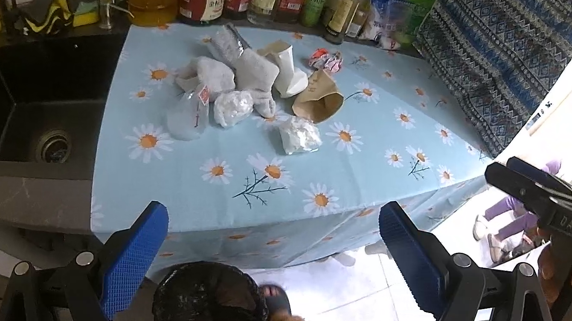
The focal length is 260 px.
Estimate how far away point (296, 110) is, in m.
0.420
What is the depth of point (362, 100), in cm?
50.9
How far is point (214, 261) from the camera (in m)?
0.536
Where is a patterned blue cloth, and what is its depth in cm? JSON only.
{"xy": [247, 205], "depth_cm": 31.3}
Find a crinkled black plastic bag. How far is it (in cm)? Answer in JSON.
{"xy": [209, 309], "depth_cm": 57.6}
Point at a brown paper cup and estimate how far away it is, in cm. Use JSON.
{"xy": [320, 101], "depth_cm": 42.5}
